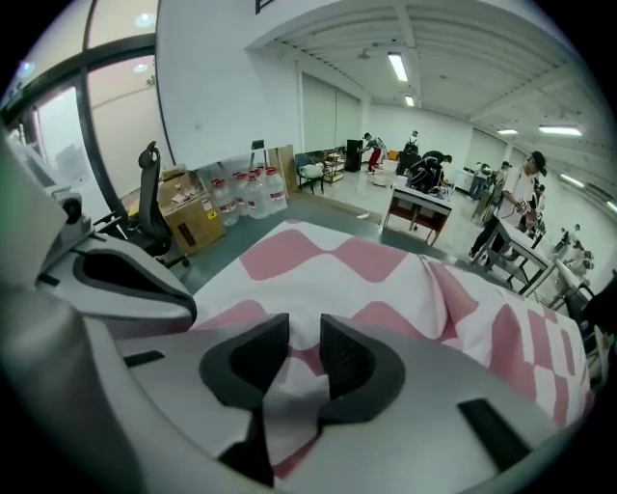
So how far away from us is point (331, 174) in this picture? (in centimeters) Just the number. 347.4
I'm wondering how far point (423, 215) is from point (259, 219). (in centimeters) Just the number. 198.8
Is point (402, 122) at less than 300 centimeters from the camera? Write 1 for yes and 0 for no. 0
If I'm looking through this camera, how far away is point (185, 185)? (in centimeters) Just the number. 126.2
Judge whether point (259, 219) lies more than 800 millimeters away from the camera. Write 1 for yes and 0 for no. 1
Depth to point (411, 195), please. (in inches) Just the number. 46.5
